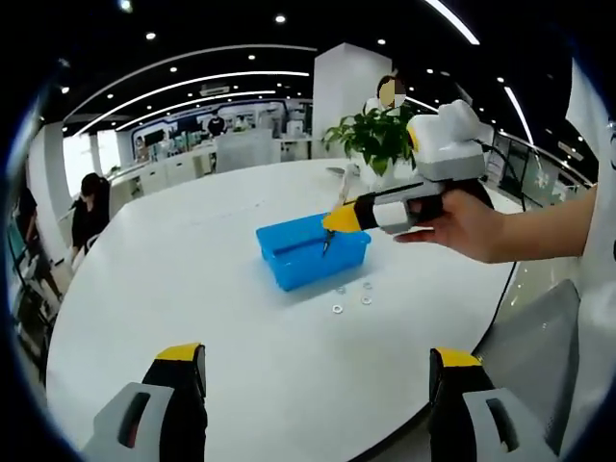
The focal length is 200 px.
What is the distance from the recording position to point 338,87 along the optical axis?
7.706ft

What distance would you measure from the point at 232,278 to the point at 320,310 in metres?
0.160

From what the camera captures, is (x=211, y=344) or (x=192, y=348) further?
(x=211, y=344)

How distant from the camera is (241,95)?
12.748ft

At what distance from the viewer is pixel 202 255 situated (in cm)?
36.9

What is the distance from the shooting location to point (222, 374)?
0.611ft

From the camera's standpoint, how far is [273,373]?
19.7cm

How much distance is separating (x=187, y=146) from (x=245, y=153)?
4243 millimetres

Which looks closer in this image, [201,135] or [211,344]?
[211,344]

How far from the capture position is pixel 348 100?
2.419 meters

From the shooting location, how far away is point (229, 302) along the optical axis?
0.279m

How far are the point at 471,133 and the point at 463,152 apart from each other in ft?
0.072

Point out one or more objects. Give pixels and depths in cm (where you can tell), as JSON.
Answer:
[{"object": "potted plant", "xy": [375, 139]}, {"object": "big white table", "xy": [173, 290], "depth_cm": 28.6}]

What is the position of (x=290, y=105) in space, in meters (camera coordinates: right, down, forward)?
(-0.795, -3.911, 4.472)

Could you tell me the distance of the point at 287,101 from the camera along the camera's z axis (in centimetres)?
438.1

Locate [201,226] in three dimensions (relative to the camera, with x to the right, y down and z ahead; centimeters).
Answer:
(-30.9, -5.9, 46.6)

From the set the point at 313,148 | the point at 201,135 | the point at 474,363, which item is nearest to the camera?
the point at 474,363

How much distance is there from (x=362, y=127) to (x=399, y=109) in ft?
0.529
